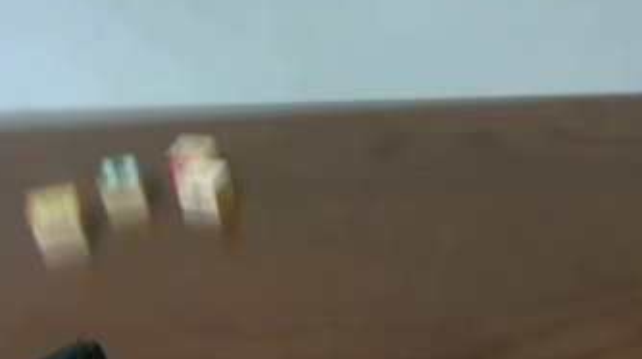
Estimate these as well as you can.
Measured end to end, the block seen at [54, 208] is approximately 2.1 in.
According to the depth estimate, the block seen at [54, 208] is 16.8 in from the camera.
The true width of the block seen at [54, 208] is 1.3 in.
